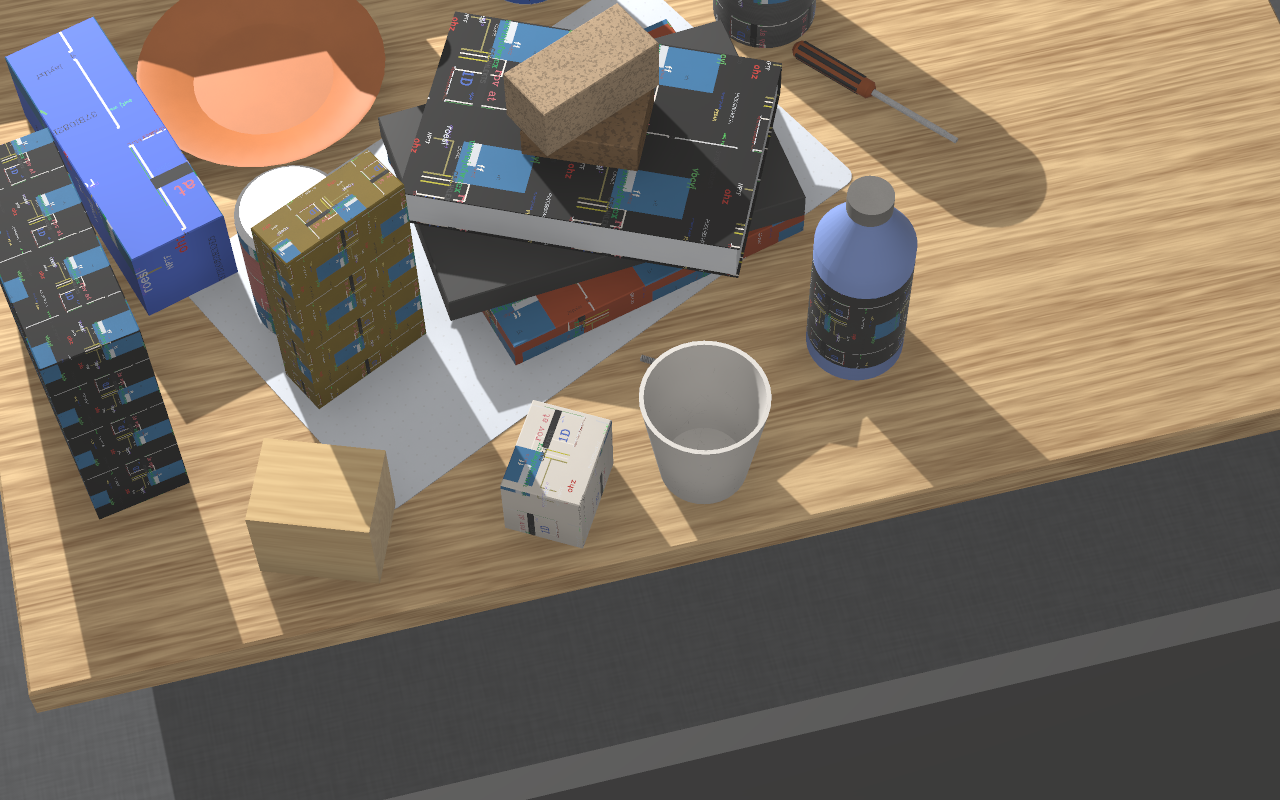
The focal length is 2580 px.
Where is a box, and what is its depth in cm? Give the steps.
Pixel: (81, 332)
Edges: (24, 343), (126, 300)
Span in pixels = sqrt((126 - 24)**2 + (343 - 300)**2) = 111 px
Physical span ~ 6.5 cm
Distance from the camera = focal length * physical span / span in pixels = 2580 * 6.5 / 111 = 151.1 cm
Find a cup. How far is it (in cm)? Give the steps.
Pixel: (704, 416)
Edges: (688, 343), (734, 492)
Span in pixels = sqrt((734 - 688)**2 + (492 - 343)**2) = 156 px
Physical span ~ 10.2 cm
Distance from the camera = focal length * physical span / span in pixels = 2580 * 10.2 / 156 = 168.7 cm
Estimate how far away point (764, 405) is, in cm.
162.8
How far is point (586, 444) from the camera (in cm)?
164.1
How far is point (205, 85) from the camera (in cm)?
186.0
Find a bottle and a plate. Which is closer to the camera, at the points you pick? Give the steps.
Bottle: at (861, 283), depth ~ 163.1 cm
Plate: at (261, 76), depth ~ 186.3 cm
Compare the depths: 163.1 < 186.3
Closer: bottle
